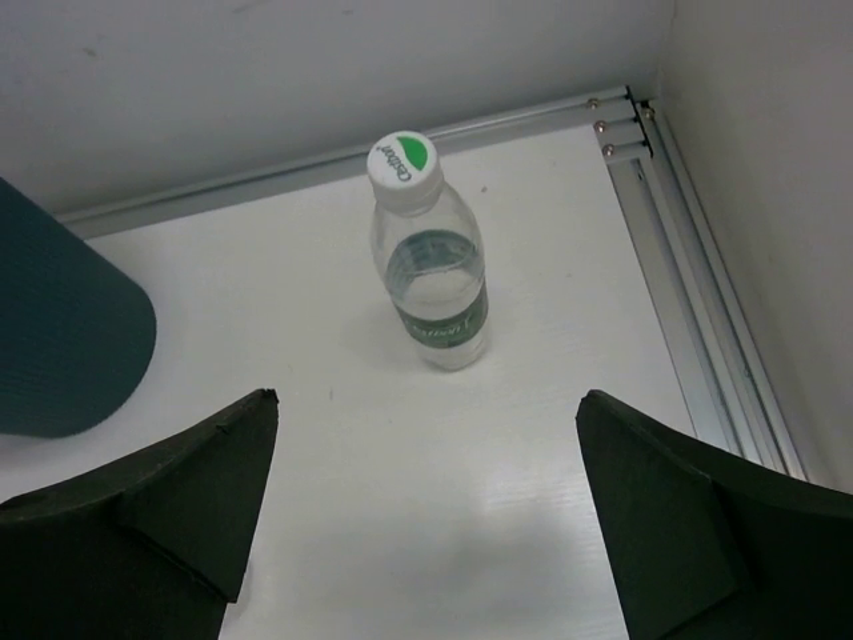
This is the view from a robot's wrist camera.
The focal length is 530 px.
[request] Give a pixel on a green-label bottle, and its distance along the optical axis in millimeters.
[reply] (431, 266), 274 millimetres
